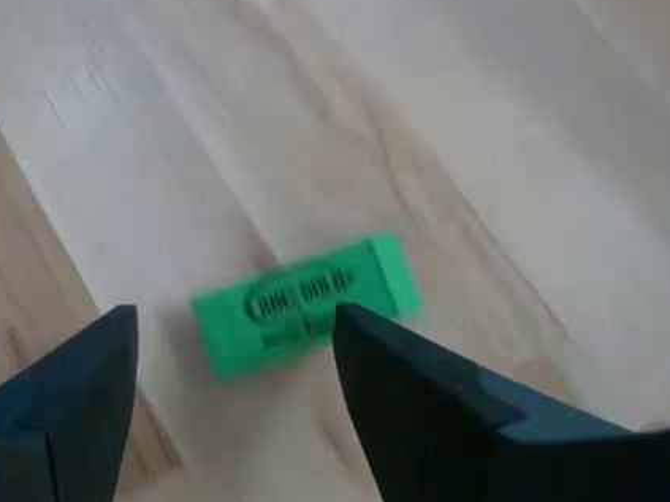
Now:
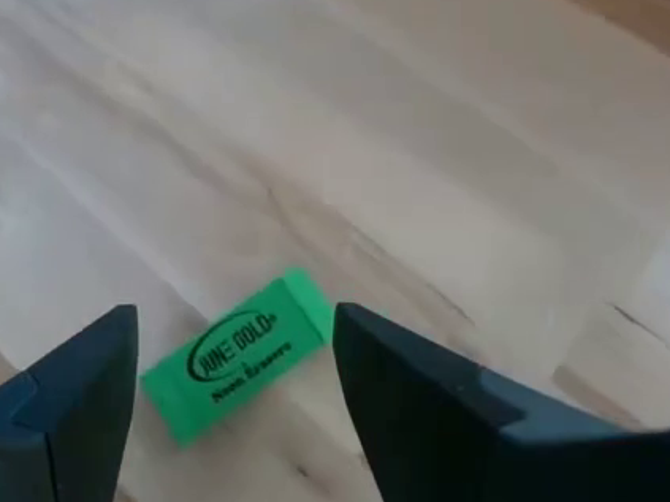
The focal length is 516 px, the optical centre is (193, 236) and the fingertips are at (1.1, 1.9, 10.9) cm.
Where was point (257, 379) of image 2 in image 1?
[315, 336]
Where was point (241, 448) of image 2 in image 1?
[281, 398]
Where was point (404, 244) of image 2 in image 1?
[518, 235]
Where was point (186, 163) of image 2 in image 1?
[297, 83]
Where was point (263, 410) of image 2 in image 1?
[312, 368]
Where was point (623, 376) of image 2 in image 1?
out of view
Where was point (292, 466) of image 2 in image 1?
[322, 428]
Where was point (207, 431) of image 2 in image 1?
[250, 374]
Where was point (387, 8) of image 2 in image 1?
out of view
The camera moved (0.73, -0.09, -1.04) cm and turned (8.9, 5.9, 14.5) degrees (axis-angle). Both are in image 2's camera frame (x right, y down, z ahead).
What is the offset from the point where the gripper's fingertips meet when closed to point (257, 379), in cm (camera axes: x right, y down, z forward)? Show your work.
In image 1: (315, 336)
Lens distortion: small
Corrected for the turn = (315, 336) rotated by (-8.9, -5.9, -14.5) degrees = (296, 390)
Parallax in x = 296 - 257 = 39 px
Pixels from centre = 296 - 193 = 103 px
Depth = (focal length · move right - pixels from centre · move ahead) / parallax = (516 · 0.73 - 103 · (-1.04)) / 39 = (376.68 - (-107.12)) / 39 = 483.8 / 39 = 12.4 cm
Right of the camera = (x - centre x) · depth / focal length = (257 - 193) · 12.4 / 516 = 1.5 cm
Down from the camera = (y - centre y) · depth / focal length = (379 - 236) · 12.4 / 516 = 3.4 cm
Offset = (right, down, depth) - fingertips = (1.5, 3.4, 12.4) - (1.1, 1.9, 10.9) = (0.4, 1.5, 1.5) cm
Between the fingers? no
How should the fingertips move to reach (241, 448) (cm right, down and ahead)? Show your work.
In image 1: (281, 398)
Lens distortion: small
Corrected for the turn = (281, 398) rotated by (-8.9, -5.9, -14.5) degrees = (281, 464)
Parallax in x = 281 - 241 = 40 px
Pixels from centre = 281 - 193 = 88 px
Depth = (focal length · move right - pixels from centre · move ahead) / parallax = (516 · 0.73 - 88 · (-1.04)) / 40 = (376.68 - (-91.52)) / 40 = 468.2 / 40 = 11.7 cm
Right of the camera = (x - centre x) · depth / focal length = (241 - 193) · 11.7 / 516 = 1.1 cm
Down from the camera = (y - centre y) · depth / focal length = (448 - 236) · 11.7 / 516 = 4.8 cm
Offset = (right, down, depth) - fingertips = (1.1, 4.8, 11.7) - (1.1, 1.9, 10.9) = (0.0, 2.9, 0.8) cm
Between the fingers? no
